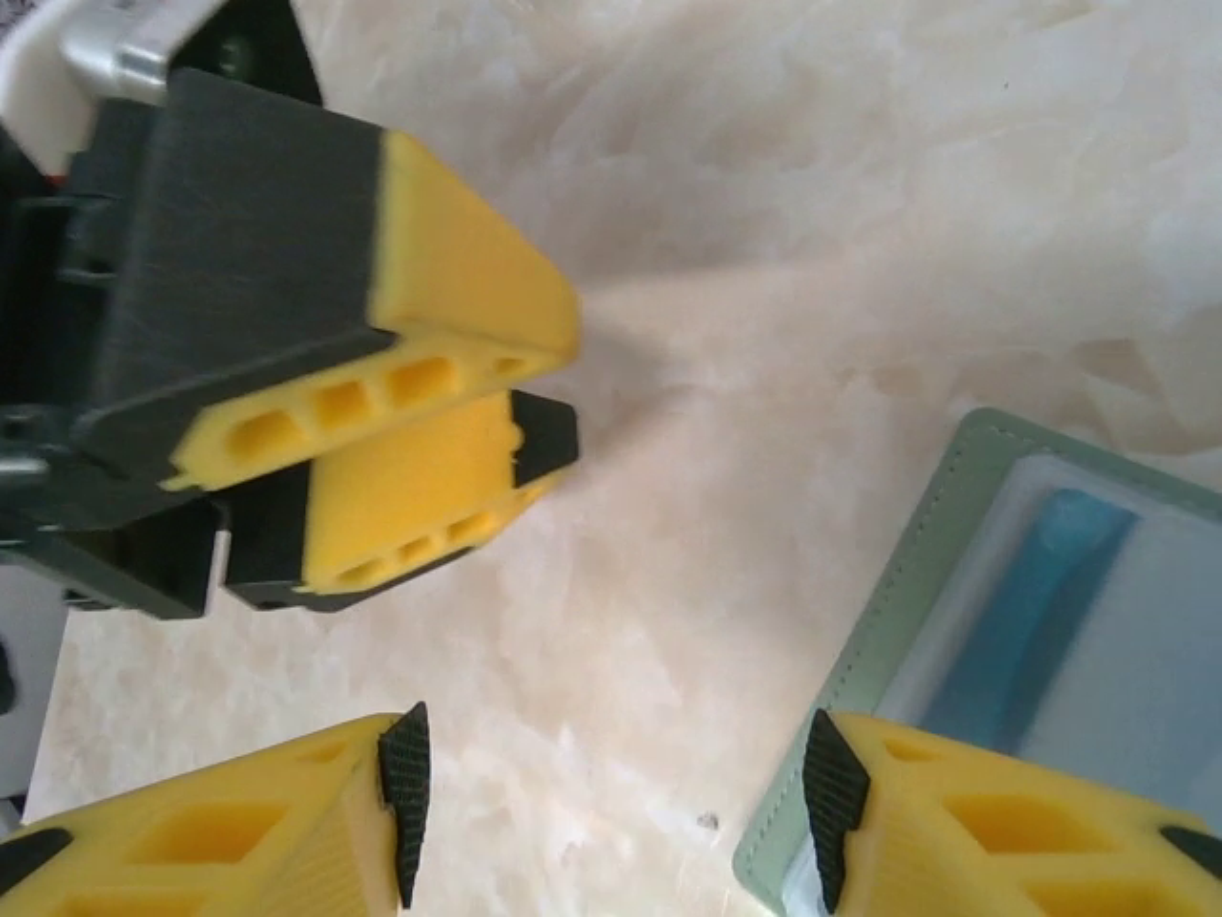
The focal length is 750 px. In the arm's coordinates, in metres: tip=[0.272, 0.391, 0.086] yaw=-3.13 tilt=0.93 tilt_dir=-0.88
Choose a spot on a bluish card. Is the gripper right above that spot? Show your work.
Bluish card: at (1032, 595)
Where the gripper would land: (852, 707)
Error right in the picture ≈ 0.034 m
Error up in the picture ≈ 0.021 m
Picture right, in the arm's axes = (cos(yaw), sin(yaw)) = (cos(-3.13), sin(-3.13)) = (-1.000, -0.012)
Picture up, in the arm's axes = (-sin(yaw), cos(yaw)) = (0.012, -1.000)
Move = error right × picture right + error up × picture up = 0.034 × (-1.000, -0.012) + 0.021 × (0.012, -1.000) = (-0.034, -0.021) m
Target = tip + move = (0.272, 0.391) + (-0.034, -0.021) = (0.238, 0.370) m
Length of the move = √((-0.034)² + (-0.021)²) = 0.040 m
Lined up (within 0.02 m)? 0.040 ≥ 0.02, so no
